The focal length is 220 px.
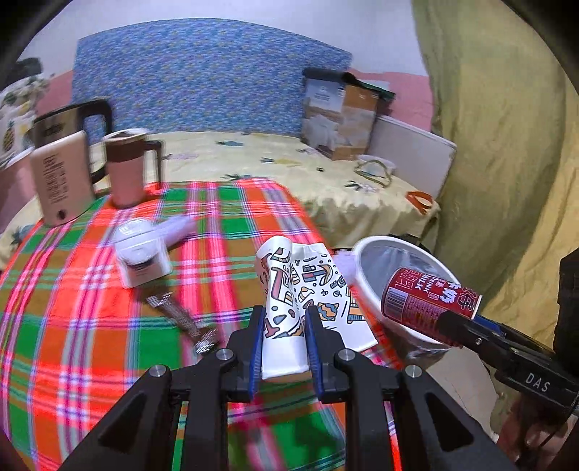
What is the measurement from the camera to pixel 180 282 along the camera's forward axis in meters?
0.222

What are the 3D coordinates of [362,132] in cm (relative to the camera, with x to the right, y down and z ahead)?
(45.4, -71.9, 113.9)

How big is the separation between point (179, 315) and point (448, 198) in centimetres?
114.9

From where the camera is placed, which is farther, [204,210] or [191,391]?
[204,210]

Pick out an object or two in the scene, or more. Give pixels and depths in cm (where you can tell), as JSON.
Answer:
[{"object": "white hair dryer", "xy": [141, 250], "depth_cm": 16.8}, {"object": "can", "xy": [427, 301], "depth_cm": 14.6}, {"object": "metal strap", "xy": [181, 319], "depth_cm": 17.8}, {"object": "white trash bin", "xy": [366, 268]}, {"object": "plaid tablecloth", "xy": [91, 326]}, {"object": "box", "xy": [340, 116], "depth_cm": 100.9}]

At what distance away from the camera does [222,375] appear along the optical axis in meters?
0.067

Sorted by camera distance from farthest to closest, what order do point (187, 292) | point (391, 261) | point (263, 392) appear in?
point (391, 261), point (187, 292), point (263, 392)

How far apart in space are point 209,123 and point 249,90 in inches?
12.54

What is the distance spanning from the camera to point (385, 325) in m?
0.229

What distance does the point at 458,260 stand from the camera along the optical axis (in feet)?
2.684

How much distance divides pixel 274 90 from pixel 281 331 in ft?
4.868

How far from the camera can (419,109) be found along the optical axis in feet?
2.932

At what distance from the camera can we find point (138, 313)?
17.8 centimetres

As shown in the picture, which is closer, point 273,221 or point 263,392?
point 263,392

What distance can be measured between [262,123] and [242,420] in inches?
58.54

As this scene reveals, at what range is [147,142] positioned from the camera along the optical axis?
0.286 meters

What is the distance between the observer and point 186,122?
3.495 feet

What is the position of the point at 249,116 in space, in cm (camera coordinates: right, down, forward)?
(-23.1, -85.7, 119.7)
